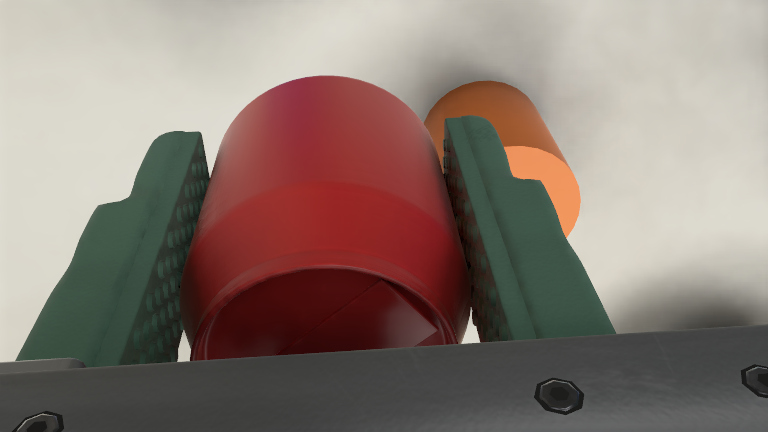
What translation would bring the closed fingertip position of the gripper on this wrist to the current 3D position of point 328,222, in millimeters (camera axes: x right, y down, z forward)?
(4, 13, -51)

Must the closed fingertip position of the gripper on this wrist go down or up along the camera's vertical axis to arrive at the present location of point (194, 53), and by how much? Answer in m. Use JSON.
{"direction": "up", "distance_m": 0.052}

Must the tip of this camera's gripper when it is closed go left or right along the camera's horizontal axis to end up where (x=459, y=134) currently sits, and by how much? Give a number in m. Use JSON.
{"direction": "right", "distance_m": 0.028}

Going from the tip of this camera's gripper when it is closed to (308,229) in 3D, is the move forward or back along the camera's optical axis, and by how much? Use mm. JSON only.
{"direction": "back", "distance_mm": 52}

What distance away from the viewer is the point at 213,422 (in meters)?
0.070

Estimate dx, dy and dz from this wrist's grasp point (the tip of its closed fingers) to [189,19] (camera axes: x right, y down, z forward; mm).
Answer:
(-62, -63, 116)

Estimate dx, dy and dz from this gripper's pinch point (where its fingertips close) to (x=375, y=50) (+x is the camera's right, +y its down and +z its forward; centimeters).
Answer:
(0.9, -5.4, 12.7)

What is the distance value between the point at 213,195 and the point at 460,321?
0.162 feet

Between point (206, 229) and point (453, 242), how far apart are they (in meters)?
0.041

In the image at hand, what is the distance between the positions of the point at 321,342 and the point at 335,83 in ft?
0.198

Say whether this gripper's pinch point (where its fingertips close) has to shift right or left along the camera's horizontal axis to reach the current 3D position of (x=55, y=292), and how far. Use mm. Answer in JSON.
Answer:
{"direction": "left", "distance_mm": 36}

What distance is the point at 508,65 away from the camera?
0.296 metres

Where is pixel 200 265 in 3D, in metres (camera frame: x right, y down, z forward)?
(-0.030, 0.008, 0.118)

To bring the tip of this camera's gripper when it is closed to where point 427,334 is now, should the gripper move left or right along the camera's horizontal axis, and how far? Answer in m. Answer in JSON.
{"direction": "right", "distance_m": 0.020}

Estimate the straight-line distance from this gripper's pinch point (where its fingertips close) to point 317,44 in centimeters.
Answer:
13.7

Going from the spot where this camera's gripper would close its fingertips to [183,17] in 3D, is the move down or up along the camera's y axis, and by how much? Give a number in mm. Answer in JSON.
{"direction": "up", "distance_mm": 64}

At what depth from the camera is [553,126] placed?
311 millimetres

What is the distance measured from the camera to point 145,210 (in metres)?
0.127

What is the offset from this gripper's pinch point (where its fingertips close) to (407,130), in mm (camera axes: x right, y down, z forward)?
(17, -6, -16)

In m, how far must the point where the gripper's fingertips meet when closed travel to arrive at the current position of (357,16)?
0.136
